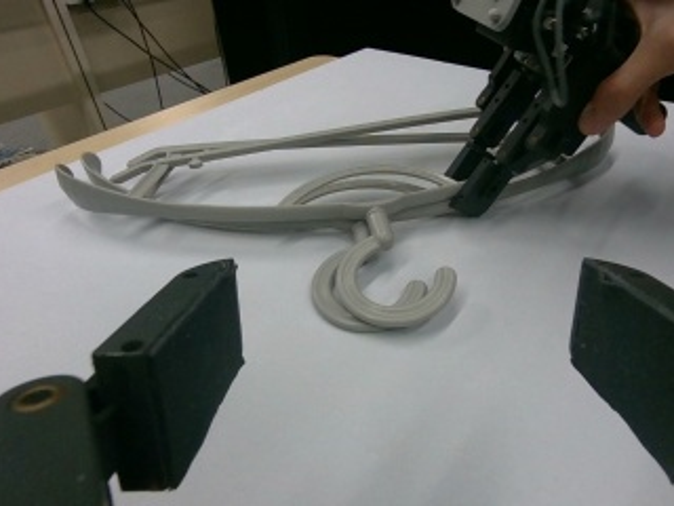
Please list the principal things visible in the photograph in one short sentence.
The photograph shows grey plastic hangers, black gripper fingers, a hand holding a black device, and some cables in the background.
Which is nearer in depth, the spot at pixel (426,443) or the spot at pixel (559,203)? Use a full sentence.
Depth-wise, of the spot at pixel (426,443) and the spot at pixel (559,203), the nearer is the spot at pixel (426,443).
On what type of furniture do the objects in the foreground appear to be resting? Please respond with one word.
Table
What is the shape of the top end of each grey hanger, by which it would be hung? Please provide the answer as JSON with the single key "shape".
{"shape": "hook"}
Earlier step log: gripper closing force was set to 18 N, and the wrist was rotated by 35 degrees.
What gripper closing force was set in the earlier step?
18 N
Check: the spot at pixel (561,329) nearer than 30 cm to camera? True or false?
True.
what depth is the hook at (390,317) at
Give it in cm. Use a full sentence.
The picture puts the hook at (390,317) at a depth of 23.7 cm.
